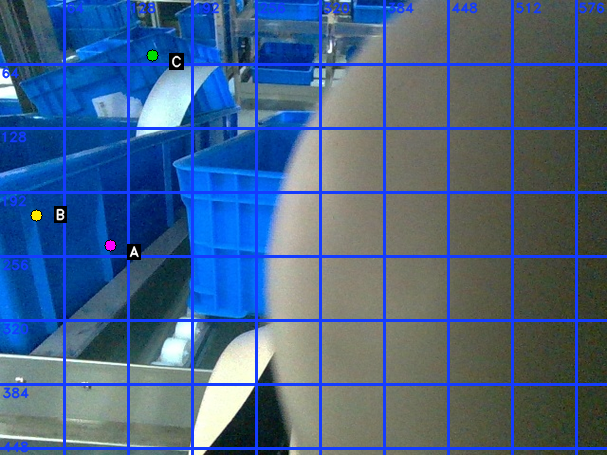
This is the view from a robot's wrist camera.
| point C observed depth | 90.3 cm |
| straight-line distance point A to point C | 66.0 cm |
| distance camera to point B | 32.7 cm |
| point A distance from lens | 43.6 cm |
